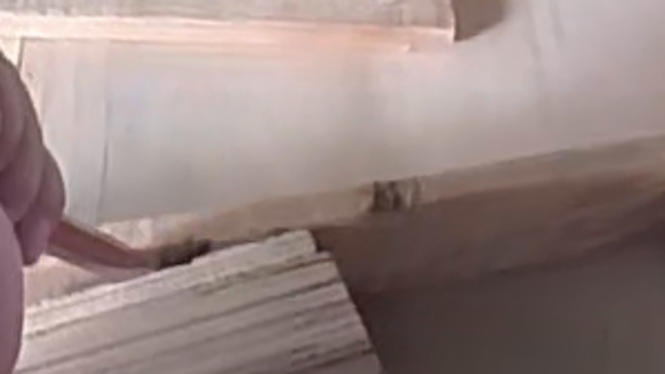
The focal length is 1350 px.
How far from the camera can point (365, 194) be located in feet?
1.572

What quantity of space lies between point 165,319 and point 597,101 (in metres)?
0.238

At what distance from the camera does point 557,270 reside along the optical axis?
0.546 m

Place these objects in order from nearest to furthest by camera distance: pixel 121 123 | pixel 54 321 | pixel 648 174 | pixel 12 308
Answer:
pixel 12 308
pixel 54 321
pixel 648 174
pixel 121 123

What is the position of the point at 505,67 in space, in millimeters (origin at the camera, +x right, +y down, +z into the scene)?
(73, -50, 592)

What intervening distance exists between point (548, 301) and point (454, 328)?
3.9cm

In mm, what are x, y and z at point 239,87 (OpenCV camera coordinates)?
(-40, -42, 575)

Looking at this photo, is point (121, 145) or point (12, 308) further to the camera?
point (121, 145)

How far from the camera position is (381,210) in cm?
47.5

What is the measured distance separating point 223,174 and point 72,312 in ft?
0.444

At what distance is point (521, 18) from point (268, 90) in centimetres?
12.0

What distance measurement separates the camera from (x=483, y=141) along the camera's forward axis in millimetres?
571

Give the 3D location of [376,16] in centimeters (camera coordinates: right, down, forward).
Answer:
(1.9, -7.3, 59.4)

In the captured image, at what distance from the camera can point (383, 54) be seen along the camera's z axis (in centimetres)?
58.5

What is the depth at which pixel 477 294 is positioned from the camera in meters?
0.539

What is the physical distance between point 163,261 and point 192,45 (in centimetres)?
14.7

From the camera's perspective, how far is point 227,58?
578 mm

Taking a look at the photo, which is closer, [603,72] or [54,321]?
[54,321]

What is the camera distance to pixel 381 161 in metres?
0.564

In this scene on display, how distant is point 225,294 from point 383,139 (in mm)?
142

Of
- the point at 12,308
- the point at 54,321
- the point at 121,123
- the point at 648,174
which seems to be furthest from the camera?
the point at 121,123

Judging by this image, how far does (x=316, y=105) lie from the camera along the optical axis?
57.4 centimetres

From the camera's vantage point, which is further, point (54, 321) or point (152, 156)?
point (152, 156)
